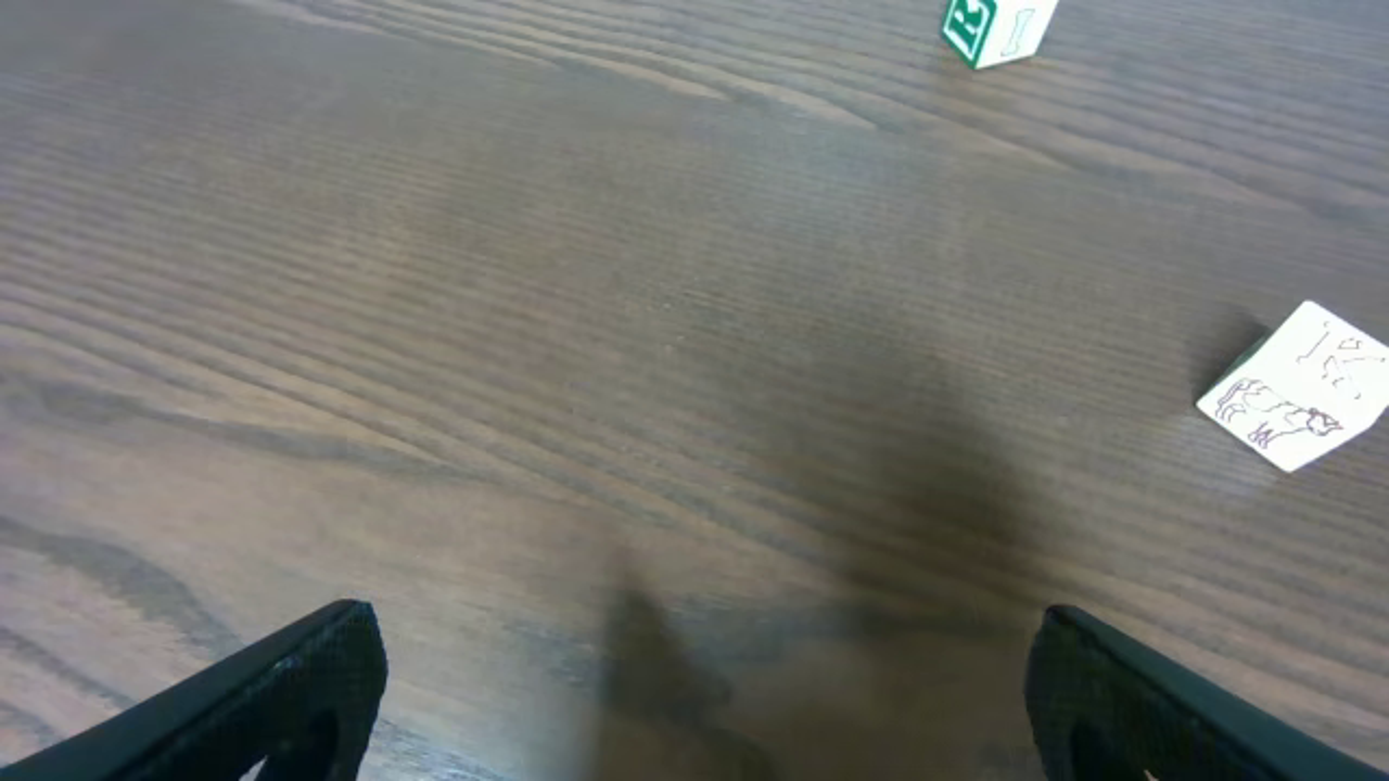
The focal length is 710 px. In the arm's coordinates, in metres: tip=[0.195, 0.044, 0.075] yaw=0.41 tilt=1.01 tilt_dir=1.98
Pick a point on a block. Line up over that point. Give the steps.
Block: pixel (1298, 398)
Going straight down, the gripper lands at: (692, 722)
Gap right in the picture: about 0.163 m
Gap up in the picture: about 0.077 m
Picture right, in the arm's axes = (cos(yaw), sin(yaw)) = (cos(0.41), sin(0.41)) = (0.917, 0.399)
Picture up, in the arm's axes = (-sin(yaw), cos(yaw)) = (-0.399, 0.917)
Move = gap right * picture right + gap up * picture up = 0.163 * (0.917, 0.399) + 0.077 * (-0.399, 0.917) = (0.119, 0.136) m
Goal = tip + move = (0.195, 0.044) + (0.119, 0.136) = (0.314, 0.180) m
Length of the move = sqrt(0.119^2 + 0.136^2) = 0.181 m
Already lined up (within 0.02 m)? 0.181 >= 0.02, so no
